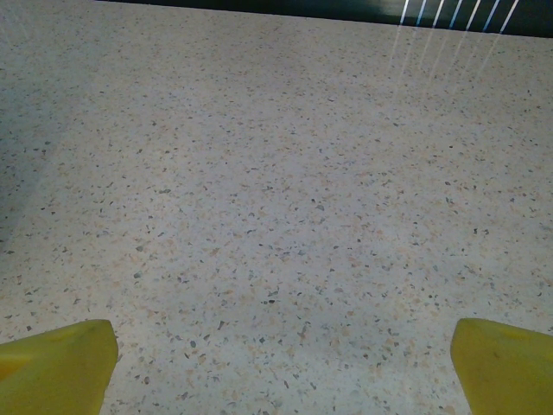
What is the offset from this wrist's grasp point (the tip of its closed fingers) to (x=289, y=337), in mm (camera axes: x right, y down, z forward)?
(4, 27, 72)

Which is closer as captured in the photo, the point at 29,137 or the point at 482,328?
the point at 482,328

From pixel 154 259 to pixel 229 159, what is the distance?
0.089 metres

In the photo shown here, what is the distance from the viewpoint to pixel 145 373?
0.154 meters

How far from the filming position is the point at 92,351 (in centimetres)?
8.5

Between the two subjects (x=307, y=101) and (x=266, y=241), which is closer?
(x=266, y=241)

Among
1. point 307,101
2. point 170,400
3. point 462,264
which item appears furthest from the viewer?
point 307,101

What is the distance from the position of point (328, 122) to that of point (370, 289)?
143mm

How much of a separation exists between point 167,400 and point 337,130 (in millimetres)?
209

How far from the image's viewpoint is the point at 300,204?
0.711 feet

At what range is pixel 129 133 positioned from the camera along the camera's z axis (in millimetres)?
257

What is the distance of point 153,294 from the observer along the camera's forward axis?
6.98 inches

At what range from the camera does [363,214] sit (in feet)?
0.696

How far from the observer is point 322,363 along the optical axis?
15.7 centimetres

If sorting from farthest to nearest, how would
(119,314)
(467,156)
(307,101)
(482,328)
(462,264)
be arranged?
(307,101)
(467,156)
(462,264)
(119,314)
(482,328)

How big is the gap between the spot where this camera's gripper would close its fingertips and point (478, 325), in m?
0.050

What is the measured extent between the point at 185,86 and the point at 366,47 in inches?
7.50

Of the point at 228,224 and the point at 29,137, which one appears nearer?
the point at 228,224

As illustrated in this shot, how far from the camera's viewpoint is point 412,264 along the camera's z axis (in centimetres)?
19.1

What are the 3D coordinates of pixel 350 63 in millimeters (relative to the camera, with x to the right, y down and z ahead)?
(70, -143, 326)

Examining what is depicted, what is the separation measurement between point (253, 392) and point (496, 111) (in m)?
0.288

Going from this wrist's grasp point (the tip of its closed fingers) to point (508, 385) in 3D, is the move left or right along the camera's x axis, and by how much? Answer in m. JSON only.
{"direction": "right", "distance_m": 0.048}

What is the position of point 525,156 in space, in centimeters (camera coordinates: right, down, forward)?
(18.4, -4.0, 24.8)

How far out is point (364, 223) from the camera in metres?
0.208

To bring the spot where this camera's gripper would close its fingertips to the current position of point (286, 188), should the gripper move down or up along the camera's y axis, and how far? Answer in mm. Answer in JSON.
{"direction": "up", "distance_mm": 49}

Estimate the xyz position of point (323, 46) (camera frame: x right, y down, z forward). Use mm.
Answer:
(47, -170, 348)

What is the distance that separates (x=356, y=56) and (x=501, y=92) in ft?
0.445
